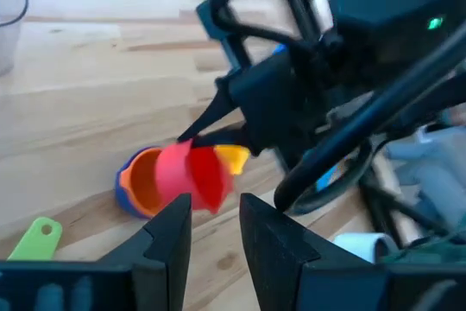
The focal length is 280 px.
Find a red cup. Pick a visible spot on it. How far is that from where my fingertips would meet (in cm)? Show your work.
Where the fingertips would meet: at (220, 206), depth ≈ 11.0 cm
Red cup: at (193, 169), depth ≈ 28.0 cm
Ahead = object depth − fingertip depth = 28.0 − 11.0 = 17.0 cm
Right of the fingertips ≈ -1.1 cm
Down from the fingertips ≈ -0.7 cm
Distance = √(ahead² + right² + down²) = √(17.0² + (-1.1)² + (-0.7)²) = 17.0 cm
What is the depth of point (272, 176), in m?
0.50
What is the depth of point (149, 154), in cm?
32.0
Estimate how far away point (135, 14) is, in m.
0.42
